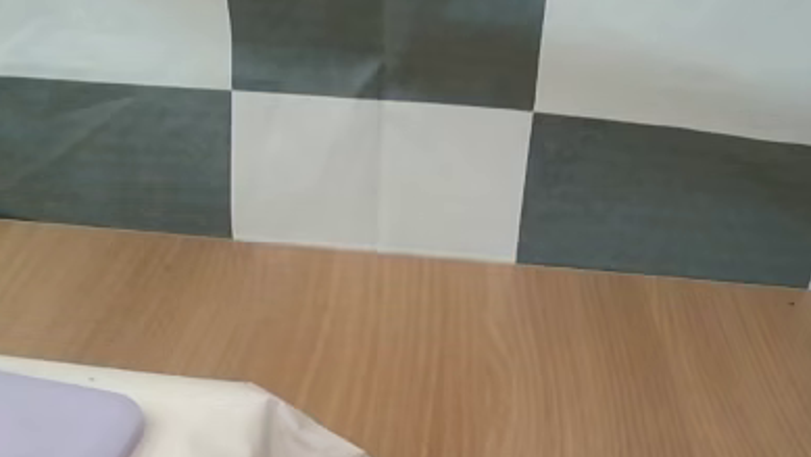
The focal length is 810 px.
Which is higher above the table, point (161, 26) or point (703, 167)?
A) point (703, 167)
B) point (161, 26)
B) point (161, 26)

